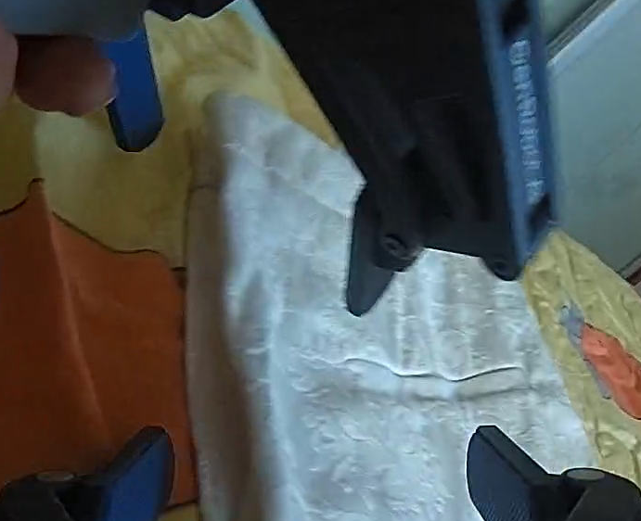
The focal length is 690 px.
Compare the point at 406,111 with the point at 224,150: which one is closer to the camera?
the point at 406,111
Depth check: is the point at 237,287 in front of the point at 71,80 from the camera's point of view? Write 1 for yes and 0 for no.
0
Looking at this photo, is the point at 153,188 or the point at 17,497 farther from where the picture was taken?
the point at 153,188
Quick one: depth of the point at 331,400?
approx. 20.6cm
What's the distance between the point at 406,111 and the point at 331,400?
approx. 10.6cm
